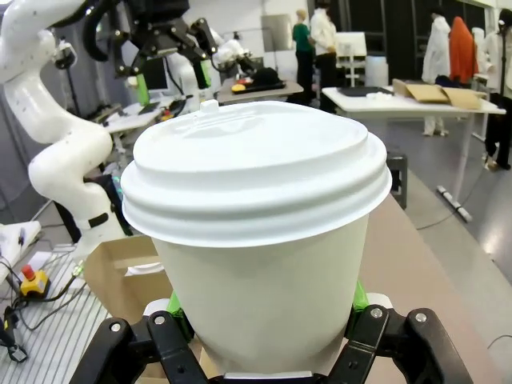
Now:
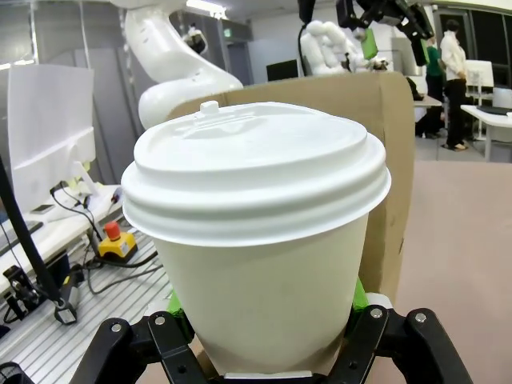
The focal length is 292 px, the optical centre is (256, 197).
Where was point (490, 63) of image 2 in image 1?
[362, 34]
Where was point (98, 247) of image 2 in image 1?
[19, 289]
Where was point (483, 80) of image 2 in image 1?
[355, 50]
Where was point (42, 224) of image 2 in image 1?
out of view
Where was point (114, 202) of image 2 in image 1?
[21, 245]
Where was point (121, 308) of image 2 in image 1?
[56, 336]
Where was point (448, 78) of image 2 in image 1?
[317, 52]
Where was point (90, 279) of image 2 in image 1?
[23, 318]
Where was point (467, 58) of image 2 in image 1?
[339, 30]
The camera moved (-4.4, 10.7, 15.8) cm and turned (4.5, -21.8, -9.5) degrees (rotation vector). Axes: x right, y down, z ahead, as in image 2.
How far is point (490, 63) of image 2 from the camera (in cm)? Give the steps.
Same point in image 1: (362, 34)
Lens distortion: too large to triangulate
Estimated depth ≈ 314.2 cm
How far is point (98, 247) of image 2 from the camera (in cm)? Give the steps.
Same point in image 1: (19, 289)
Lens distortion: too large to triangulate
Estimated depth ≈ 74.0 cm
